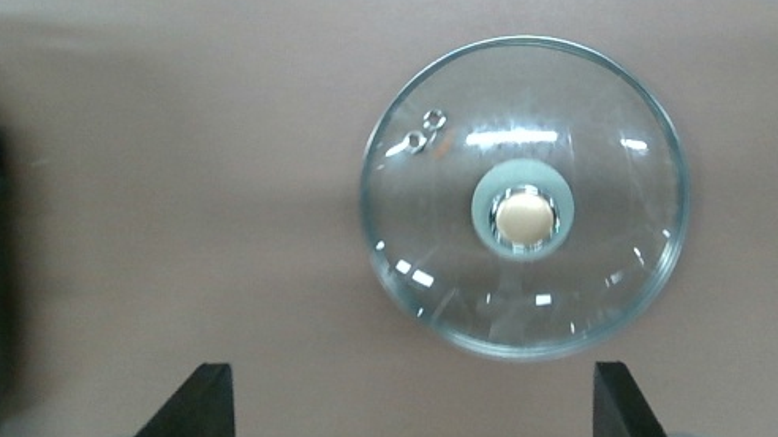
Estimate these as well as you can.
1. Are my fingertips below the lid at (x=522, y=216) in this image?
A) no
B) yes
B
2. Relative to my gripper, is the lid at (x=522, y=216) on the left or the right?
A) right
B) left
A
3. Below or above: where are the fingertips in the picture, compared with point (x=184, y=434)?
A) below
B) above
B
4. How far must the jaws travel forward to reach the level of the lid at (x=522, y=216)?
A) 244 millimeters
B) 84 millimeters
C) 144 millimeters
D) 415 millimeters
A
